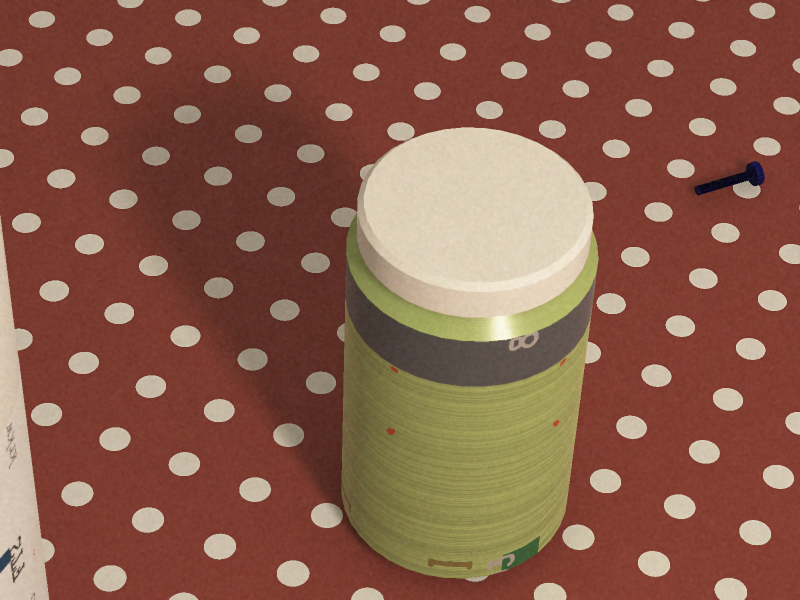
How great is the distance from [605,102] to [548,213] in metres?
0.26

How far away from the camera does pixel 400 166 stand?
0.73m

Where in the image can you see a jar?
[464, 349]

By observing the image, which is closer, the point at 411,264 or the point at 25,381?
the point at 411,264

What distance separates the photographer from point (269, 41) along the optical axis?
0.99 meters

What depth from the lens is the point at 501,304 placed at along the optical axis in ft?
2.29

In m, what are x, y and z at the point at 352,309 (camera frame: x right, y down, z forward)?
(-0.015, 0.003, 0.731)

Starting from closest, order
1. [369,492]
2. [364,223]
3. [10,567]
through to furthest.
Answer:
[10,567], [364,223], [369,492]

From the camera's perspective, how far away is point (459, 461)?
0.74m

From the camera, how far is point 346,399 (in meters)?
0.77

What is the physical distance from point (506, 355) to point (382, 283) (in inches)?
1.70

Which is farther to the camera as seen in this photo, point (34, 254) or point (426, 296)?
point (34, 254)

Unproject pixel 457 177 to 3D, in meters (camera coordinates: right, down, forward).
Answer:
(0.018, -0.038, 0.724)

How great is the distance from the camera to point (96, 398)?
0.85 meters

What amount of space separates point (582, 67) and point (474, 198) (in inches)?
10.89

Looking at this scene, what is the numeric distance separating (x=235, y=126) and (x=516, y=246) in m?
0.27

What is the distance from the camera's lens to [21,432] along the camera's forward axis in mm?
648

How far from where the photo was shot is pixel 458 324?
0.70m
